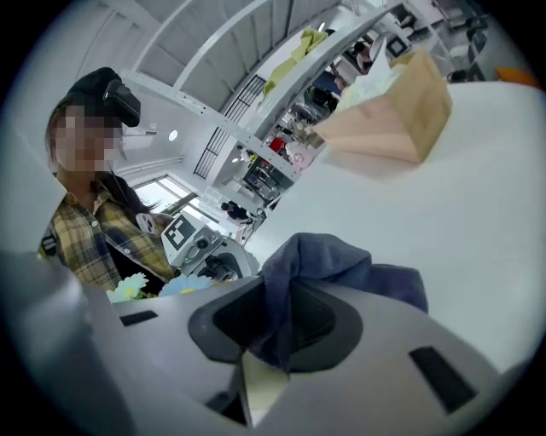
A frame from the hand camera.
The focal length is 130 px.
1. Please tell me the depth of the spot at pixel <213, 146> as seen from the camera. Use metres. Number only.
5.744
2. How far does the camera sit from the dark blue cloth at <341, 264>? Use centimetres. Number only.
9.1
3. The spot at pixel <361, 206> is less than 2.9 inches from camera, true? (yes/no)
No.
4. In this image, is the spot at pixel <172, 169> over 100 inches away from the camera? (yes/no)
Yes.
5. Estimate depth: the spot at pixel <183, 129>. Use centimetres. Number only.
465.3
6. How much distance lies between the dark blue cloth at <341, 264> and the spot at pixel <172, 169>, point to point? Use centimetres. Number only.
772.2
